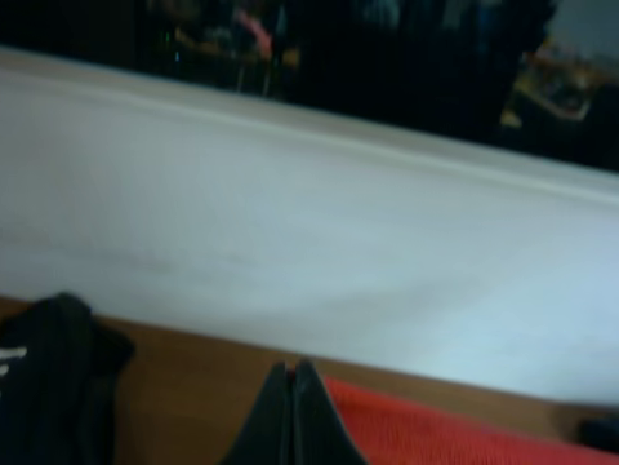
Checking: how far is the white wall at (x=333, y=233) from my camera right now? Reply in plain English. The white wall at (x=333, y=233) appears at a camera distance of 57.4 centimetres.
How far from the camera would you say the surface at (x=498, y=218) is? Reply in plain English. Measured from the camera, the surface at (x=498, y=218) is 55.0 centimetres away.
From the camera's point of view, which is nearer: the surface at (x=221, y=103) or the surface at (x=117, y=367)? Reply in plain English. Of the surface at (x=221, y=103) and the surface at (x=117, y=367), the lower depth value goes to the surface at (x=221, y=103).
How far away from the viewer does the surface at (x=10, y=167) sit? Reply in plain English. The surface at (x=10, y=167) lies at roughly 54.4 centimetres from the camera.
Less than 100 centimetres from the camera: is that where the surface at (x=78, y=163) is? yes
